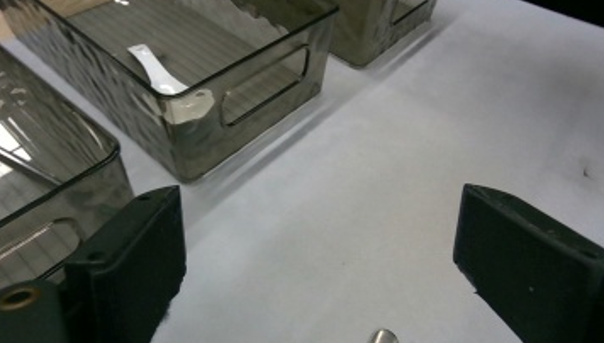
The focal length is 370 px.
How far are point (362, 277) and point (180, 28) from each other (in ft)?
0.96

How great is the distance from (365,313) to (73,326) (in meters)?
0.17

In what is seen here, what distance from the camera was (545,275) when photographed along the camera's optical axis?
72 millimetres

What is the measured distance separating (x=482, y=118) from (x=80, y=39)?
31.0cm

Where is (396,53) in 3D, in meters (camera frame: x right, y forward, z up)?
(0.094, 0.373, 0.118)

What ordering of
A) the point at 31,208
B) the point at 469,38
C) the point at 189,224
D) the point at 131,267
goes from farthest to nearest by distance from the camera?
1. the point at 469,38
2. the point at 189,224
3. the point at 31,208
4. the point at 131,267

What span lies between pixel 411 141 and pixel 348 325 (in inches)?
6.15

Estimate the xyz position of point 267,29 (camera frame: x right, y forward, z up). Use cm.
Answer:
(-3.1, 32.8, 12.5)

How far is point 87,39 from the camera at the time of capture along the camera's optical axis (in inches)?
8.39

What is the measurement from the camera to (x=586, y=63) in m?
0.40

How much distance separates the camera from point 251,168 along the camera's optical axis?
261mm

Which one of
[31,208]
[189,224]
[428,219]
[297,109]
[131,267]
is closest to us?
[131,267]

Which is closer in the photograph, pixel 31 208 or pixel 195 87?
pixel 31 208

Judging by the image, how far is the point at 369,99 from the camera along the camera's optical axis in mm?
323

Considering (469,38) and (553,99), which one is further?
(469,38)

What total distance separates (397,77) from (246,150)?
0.550 ft

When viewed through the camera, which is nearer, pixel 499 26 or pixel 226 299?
pixel 226 299

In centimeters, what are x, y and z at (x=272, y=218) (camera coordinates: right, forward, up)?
(-1.9, 23.7, -3.0)

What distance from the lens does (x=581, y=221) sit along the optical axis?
26.1 centimetres

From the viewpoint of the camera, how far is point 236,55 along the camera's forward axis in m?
0.34

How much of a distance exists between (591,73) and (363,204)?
1.028 feet

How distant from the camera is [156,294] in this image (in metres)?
0.08

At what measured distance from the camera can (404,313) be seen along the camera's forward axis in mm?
207
